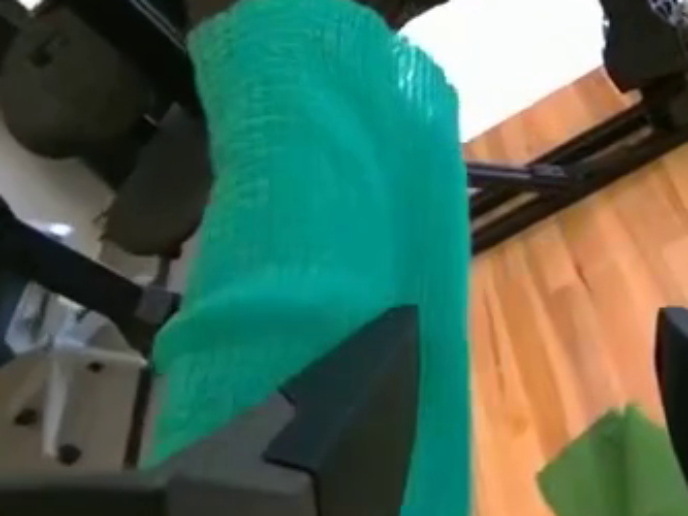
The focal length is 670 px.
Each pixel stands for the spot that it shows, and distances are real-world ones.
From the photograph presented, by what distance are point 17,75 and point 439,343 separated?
190.3 centimetres

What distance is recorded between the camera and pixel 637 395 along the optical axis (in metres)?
0.55

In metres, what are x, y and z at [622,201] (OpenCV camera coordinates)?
(0.296, -0.060, 0.669)

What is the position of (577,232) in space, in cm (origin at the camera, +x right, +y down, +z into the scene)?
(25.0, -2.7, 68.6)

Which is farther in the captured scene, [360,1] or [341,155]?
[360,1]

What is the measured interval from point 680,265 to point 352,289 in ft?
1.90

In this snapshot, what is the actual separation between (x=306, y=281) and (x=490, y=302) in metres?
0.64

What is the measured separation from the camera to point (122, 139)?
1.89m

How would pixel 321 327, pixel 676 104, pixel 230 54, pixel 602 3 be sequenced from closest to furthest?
pixel 321 327
pixel 230 54
pixel 602 3
pixel 676 104

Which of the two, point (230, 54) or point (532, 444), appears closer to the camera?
point (230, 54)

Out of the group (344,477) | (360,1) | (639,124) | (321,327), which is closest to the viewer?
(344,477)

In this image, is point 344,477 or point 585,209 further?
point 585,209

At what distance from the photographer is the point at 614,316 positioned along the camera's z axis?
60.5cm

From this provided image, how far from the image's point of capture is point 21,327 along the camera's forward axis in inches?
88.91

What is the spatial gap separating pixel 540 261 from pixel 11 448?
2.47 meters

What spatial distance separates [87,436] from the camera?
96.47 inches

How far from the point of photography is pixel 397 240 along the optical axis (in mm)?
106

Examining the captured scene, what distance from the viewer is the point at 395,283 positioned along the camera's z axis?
0.343 ft

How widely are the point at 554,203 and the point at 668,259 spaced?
0.15 m

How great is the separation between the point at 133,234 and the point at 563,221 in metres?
1.22

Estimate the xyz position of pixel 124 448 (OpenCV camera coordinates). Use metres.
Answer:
(-0.664, 0.593, 2.291)

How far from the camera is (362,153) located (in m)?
0.11

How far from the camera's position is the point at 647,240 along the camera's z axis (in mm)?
623
